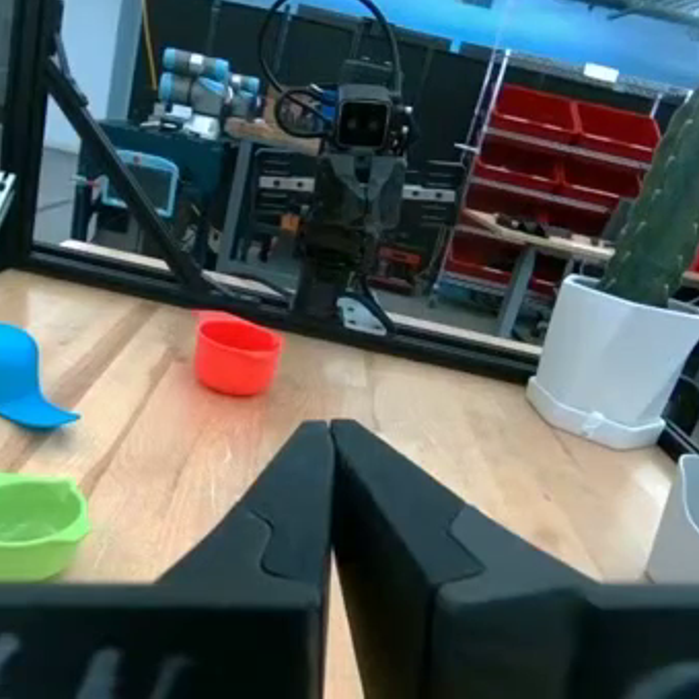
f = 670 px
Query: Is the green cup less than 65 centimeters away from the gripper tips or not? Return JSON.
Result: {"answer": true}
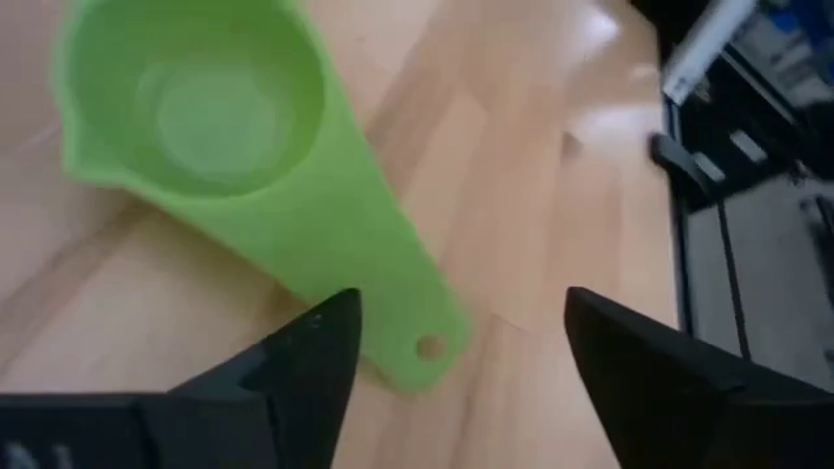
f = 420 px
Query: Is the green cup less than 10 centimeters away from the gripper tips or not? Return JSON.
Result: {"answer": true}
